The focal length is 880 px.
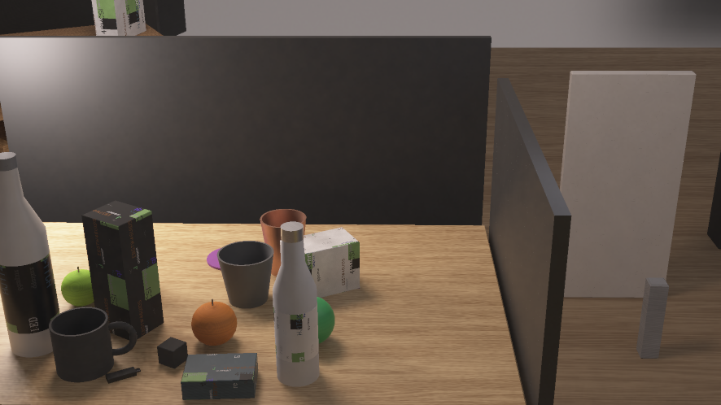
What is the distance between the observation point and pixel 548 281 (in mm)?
1072

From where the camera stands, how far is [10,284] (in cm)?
124.0

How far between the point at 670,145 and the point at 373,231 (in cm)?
120.1

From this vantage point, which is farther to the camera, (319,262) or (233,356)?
(319,262)

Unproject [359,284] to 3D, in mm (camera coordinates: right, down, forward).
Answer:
(-2, 137, 1468)

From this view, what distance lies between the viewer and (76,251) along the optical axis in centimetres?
160.7

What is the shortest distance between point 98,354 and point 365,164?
756 mm

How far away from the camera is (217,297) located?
4.749 ft

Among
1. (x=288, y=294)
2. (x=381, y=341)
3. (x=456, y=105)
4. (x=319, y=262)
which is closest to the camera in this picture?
(x=288, y=294)

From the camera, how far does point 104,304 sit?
132.9 cm

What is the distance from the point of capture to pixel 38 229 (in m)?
1.238

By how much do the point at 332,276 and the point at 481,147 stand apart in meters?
0.515

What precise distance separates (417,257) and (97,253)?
0.565 m

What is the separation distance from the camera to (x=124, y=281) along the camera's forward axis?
128.2 cm

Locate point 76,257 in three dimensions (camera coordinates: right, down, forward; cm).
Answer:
(-51.2, 9.9, 158.6)

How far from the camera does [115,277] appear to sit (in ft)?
4.235

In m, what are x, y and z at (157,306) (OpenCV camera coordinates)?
(-0.313, 0.160, 1.352)

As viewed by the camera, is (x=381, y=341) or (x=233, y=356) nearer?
(x=233, y=356)

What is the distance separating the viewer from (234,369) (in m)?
1.201

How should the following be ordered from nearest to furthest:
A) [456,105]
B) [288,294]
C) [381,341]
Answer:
[288,294] → [381,341] → [456,105]

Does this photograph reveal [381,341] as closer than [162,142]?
Yes

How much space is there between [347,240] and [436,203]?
1.455ft

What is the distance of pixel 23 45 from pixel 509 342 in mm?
1116
